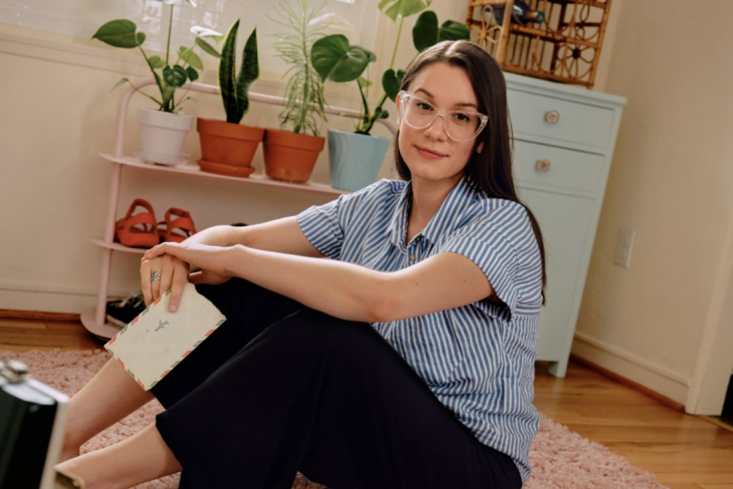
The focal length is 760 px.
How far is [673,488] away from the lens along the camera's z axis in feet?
5.64

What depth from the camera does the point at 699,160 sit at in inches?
94.7

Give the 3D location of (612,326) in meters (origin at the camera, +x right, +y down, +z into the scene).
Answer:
(0.87, 0.29, 2.68)

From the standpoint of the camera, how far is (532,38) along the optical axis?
2.65 meters

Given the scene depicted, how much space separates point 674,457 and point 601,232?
3.39 ft

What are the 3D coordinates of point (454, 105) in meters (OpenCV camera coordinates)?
(0.14, -0.22, 1.23)

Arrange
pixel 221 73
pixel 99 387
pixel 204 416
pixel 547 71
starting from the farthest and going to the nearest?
pixel 547 71, pixel 221 73, pixel 99 387, pixel 204 416

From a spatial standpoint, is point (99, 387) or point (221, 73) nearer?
point (99, 387)

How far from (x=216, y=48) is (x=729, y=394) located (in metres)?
2.06

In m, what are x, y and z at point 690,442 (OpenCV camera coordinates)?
(0.89, 0.54, 2.07)

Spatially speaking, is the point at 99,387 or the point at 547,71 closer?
the point at 99,387

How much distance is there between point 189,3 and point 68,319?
1.02 m

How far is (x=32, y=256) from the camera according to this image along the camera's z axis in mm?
2238

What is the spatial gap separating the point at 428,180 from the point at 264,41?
4.25 ft

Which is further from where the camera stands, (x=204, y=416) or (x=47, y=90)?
(x=47, y=90)

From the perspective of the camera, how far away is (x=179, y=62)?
2316 mm

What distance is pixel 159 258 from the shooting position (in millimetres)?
1225

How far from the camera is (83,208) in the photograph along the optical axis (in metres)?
2.27

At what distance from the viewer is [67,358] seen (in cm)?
188

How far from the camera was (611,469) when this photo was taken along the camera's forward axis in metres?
1.74

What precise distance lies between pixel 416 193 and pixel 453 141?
13 cm

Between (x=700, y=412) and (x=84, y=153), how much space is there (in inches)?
79.8

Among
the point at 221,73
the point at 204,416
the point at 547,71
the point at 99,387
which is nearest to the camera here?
the point at 204,416
